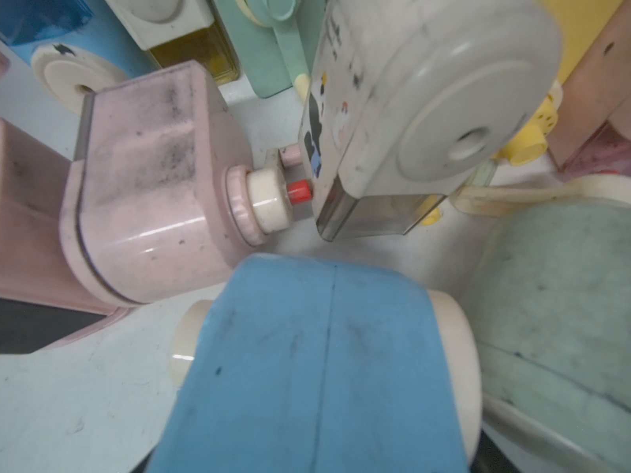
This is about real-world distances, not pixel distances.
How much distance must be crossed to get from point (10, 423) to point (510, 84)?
0.773 feet

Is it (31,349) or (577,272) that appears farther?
(31,349)

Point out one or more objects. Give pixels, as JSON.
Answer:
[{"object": "blue sharpener", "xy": [322, 359]}]

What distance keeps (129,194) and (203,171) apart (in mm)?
28

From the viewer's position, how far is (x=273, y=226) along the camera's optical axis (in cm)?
11.1

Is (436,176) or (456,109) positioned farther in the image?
(436,176)

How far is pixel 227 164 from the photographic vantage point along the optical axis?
0.111 meters

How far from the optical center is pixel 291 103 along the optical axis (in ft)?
0.562

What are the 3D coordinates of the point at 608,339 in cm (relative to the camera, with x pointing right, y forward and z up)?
(6.9, 6.7, -2.3)

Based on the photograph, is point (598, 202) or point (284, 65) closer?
point (598, 202)

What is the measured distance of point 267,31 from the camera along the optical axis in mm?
142

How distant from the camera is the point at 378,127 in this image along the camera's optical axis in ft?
0.224

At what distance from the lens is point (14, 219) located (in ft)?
0.291

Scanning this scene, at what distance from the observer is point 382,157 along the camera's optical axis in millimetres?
73

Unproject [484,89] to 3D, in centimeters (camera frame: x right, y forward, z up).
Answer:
(3.8, 6.4, 3.1)

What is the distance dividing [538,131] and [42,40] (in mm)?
244

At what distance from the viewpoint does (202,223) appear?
0.091 metres

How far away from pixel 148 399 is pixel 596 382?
15.8cm
